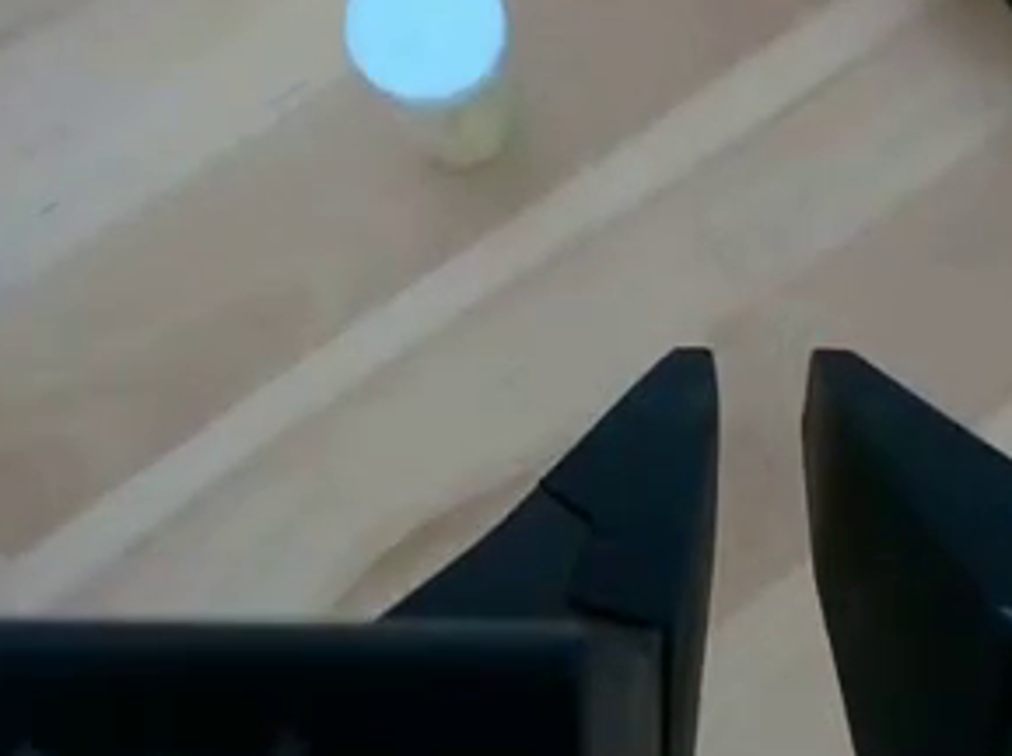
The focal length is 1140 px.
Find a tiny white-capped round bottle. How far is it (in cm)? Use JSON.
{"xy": [425, 12], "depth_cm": 18.9}
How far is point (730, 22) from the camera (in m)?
0.256
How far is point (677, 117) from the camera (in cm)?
25.1
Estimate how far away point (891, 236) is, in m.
0.249
